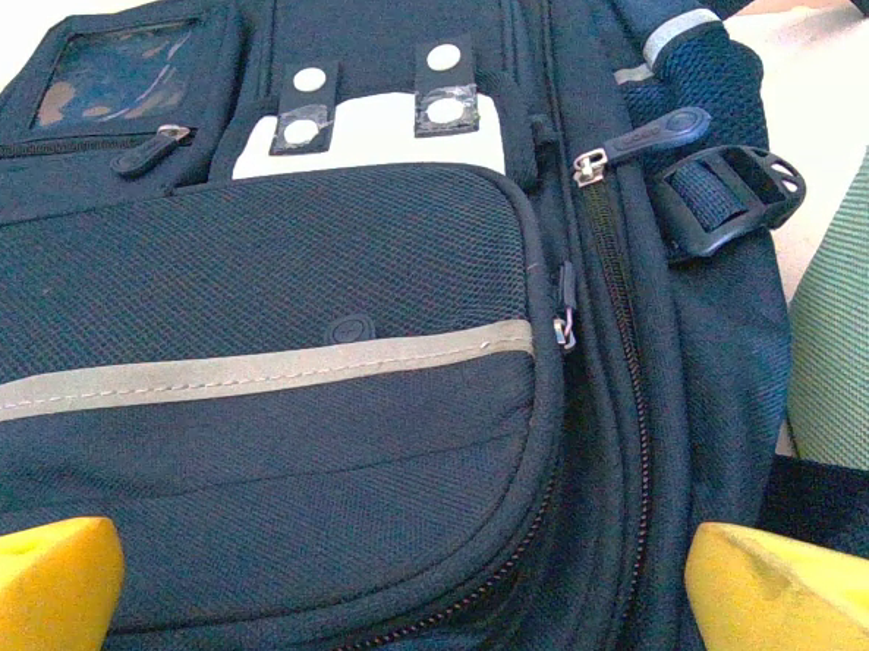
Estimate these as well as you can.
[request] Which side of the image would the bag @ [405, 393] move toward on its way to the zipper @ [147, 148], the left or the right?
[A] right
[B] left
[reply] [B] left
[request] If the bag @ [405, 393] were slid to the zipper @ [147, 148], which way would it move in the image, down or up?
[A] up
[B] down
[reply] [A] up
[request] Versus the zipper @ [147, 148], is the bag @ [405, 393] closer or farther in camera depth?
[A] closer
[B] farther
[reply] [A] closer
